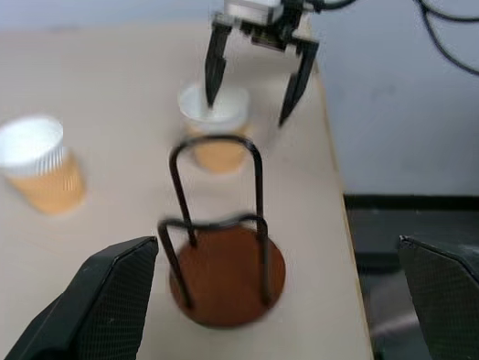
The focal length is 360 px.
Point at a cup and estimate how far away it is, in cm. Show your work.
Location: (42, 179)
Opposite edges: (15, 120), (53, 213)
Apparent size = √((53 − 15)² + (213 − 120)²) = 100 px
Real size ≈ 9.9 cm
Distance = focal length × real size ÷ apparent size = 360 × 9.9 ÷ 100 = 35.6 cm
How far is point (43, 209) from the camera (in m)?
0.374
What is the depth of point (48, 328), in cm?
6.0
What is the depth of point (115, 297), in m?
0.073
